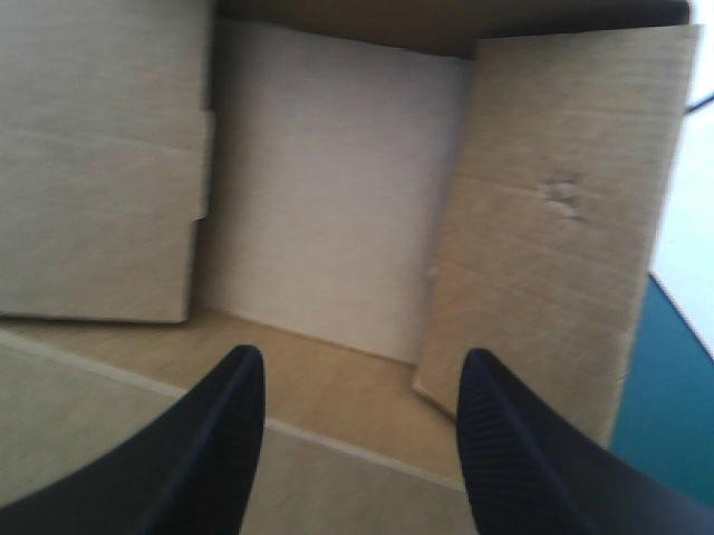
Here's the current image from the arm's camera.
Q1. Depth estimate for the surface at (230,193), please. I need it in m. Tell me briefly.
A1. The surface at (230,193) has a depth from the camera of 0.348 metres.

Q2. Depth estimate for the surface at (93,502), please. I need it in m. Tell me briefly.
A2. The surface at (93,502) has a depth from the camera of 0.064 metres.

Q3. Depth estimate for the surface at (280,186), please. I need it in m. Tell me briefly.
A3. The surface at (280,186) has a depth from the camera of 0.344 metres.

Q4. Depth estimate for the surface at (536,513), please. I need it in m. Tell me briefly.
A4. The surface at (536,513) has a depth from the camera of 0.075 metres.

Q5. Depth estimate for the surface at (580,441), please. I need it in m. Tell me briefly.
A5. The surface at (580,441) has a depth from the camera of 0.083 metres.

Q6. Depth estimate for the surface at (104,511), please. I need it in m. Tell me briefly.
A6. The surface at (104,511) has a depth from the camera of 0.062 metres.

